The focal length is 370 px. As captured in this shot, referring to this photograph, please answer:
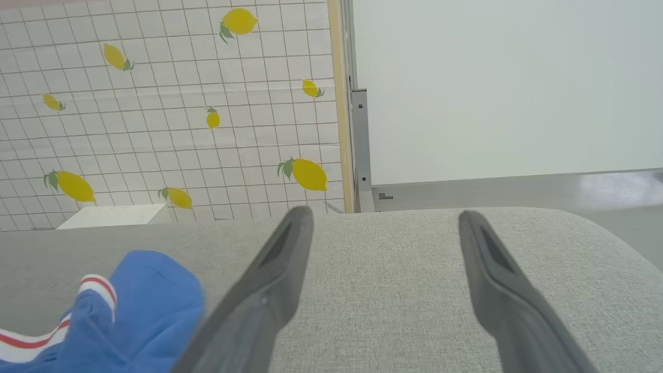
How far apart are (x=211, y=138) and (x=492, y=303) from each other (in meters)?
0.90

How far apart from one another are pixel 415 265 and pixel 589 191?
1093mm

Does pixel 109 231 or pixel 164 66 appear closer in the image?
pixel 109 231

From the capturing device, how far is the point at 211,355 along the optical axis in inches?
2.62

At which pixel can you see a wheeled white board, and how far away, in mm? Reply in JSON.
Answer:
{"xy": [552, 43], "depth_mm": 915}

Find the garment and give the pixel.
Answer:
(43,351)

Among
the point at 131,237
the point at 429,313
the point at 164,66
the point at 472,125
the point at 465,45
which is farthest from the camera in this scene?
the point at 472,125

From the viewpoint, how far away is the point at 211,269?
1.144 feet

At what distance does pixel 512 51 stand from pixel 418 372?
949 mm

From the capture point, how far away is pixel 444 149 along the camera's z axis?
1062 mm

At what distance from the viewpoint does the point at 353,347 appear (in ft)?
0.82

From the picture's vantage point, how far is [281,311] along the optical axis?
0.08 meters

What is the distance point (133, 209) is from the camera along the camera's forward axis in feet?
3.24

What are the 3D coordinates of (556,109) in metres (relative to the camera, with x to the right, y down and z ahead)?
(0.639, -0.218, 0.988)

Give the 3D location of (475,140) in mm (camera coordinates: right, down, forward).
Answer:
(420, -134, 1044)

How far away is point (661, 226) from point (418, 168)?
2.279 feet

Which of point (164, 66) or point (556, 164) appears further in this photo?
point (556, 164)

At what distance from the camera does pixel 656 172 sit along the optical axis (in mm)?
1161

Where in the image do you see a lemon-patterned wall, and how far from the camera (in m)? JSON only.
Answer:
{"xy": [118, 104], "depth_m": 0.888}

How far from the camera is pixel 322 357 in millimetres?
245
